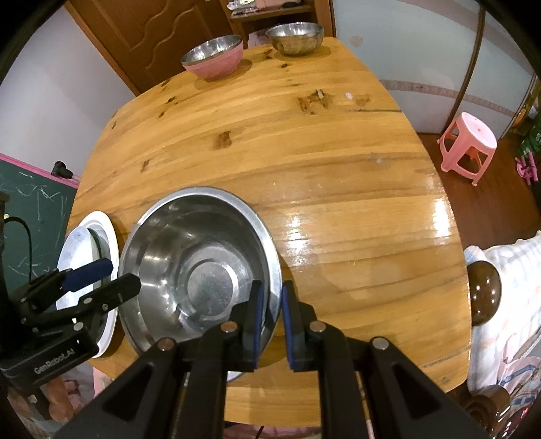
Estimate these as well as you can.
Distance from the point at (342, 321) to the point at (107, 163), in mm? 481 mm.
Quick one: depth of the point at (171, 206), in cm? 15.9 cm.
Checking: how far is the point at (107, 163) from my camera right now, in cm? 31.3 cm.
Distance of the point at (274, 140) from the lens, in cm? 21.9 cm.
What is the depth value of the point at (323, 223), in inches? 6.9 in.
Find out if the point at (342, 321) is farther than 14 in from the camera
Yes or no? No.
